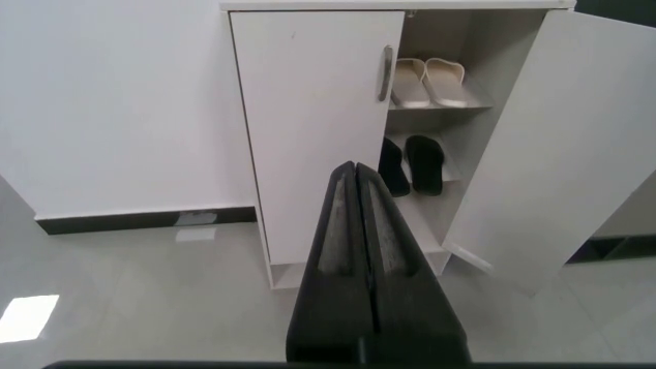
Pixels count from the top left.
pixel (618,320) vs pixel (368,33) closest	Pixel (368,33)
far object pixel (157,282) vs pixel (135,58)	Pixel (157,282)
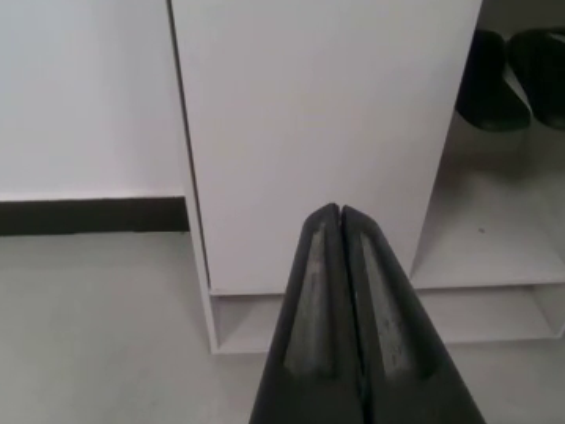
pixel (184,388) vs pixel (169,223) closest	Pixel (184,388)
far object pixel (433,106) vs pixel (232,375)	Pixel (232,375)
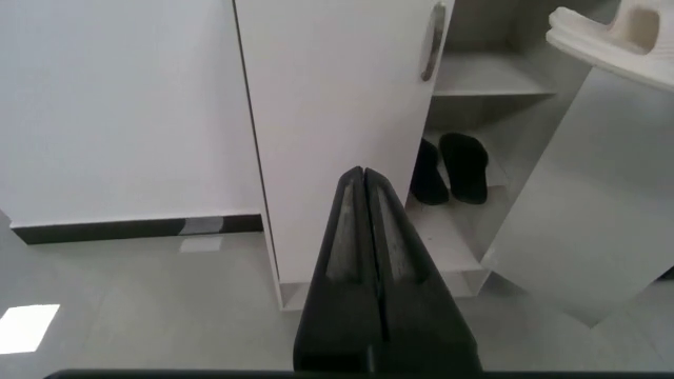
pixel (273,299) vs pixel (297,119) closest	Pixel (297,119)
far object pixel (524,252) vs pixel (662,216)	Pixel (524,252)
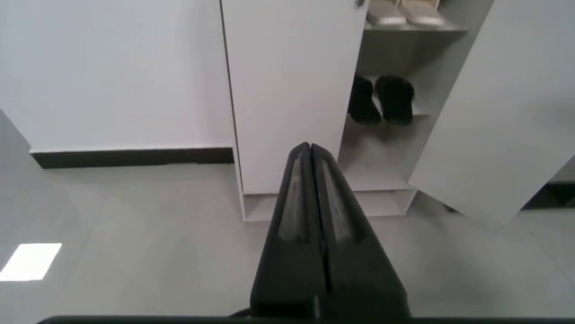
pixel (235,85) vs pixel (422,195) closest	Pixel (235,85)
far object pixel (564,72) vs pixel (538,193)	Pixel (538,193)
